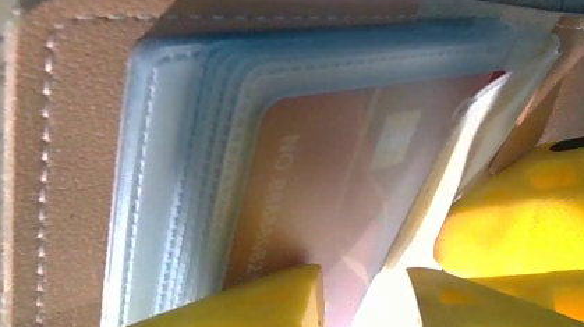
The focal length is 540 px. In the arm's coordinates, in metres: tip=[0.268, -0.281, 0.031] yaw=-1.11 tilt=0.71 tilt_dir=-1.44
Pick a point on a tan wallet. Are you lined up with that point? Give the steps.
Tan wallet: at (74, 32)
Going straight down, the gripper lands at: (339, 268)
Offset right in the image ≈ -0.026 m
Offset up in the image ≈ 0.056 m
Image right, in the arm's axes = (cos(yaw), sin(yaw)) = (cos(-1.11), sin(-1.11)) = (0.445, -0.896)
Image up, in the arm's axes = (-sin(yaw), cos(yaw)) = (0.896, 0.445)
Move = offset right · image right + offset up · image up = -0.026 · (0.445, -0.896) + 0.056 · (0.896, 0.445) = (0.039, 0.048) m
Target = tip + move = (0.268, -0.281) + (0.039, 0.048) = (0.307, -0.233) m
Distance to move = √(0.039² + 0.048²) = 0.062 m
Lined up (within 0.02 m)? 0.062 ≥ 0.02, so no
